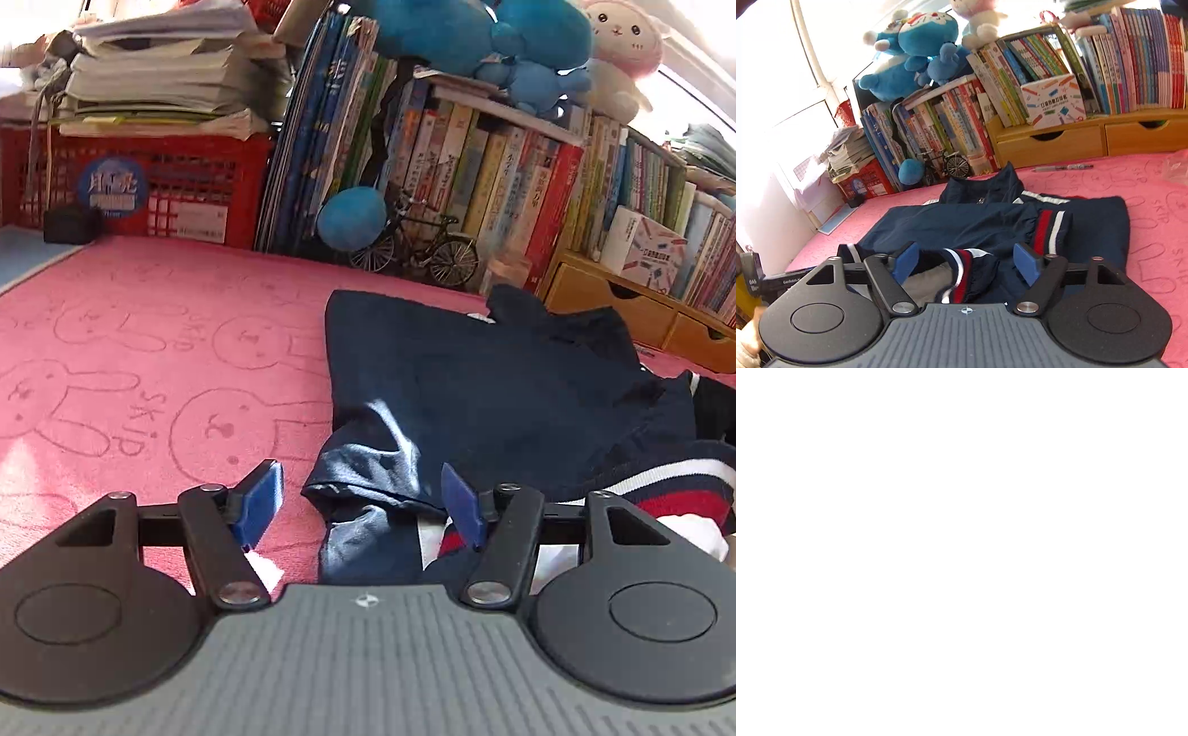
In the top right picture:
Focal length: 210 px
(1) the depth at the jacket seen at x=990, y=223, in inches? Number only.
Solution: 12.6
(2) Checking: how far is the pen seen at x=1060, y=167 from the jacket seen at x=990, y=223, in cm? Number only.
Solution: 21.0
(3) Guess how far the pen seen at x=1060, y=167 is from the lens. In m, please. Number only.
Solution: 0.411
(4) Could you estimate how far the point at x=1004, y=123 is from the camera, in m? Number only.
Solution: 0.506
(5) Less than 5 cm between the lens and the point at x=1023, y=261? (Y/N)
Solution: N
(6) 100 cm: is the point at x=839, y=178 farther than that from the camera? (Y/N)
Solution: N
